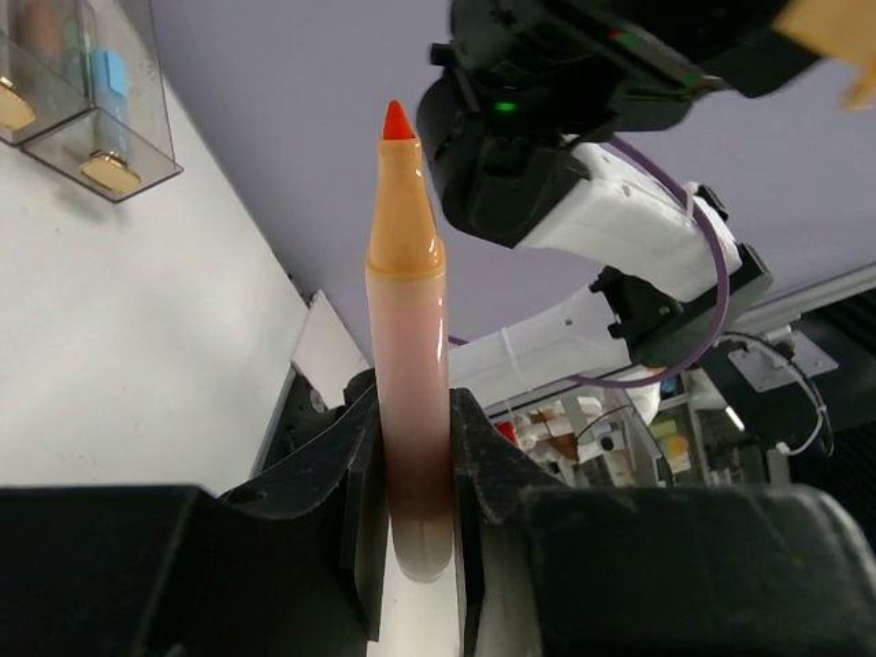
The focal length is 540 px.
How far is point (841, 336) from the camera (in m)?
0.813
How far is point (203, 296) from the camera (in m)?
0.499
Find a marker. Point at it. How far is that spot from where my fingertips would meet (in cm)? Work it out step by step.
Where the fingertips would meet: pixel (420, 394), depth ≈ 14.9 cm
Marker: pixel (405, 267), depth ≈ 9.0 cm
Ahead = object depth - fingertip depth = 9.0 - 14.9 = -5.9 cm
Right of the fingertips ≈ 0.0 cm
Down from the fingertips ≈ -2.8 cm
Total distance = √(ahead² + right² + down²) = √((-5.9)² + 0.0² + (-2.8)²) = 6.5 cm
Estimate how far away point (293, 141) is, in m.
0.671
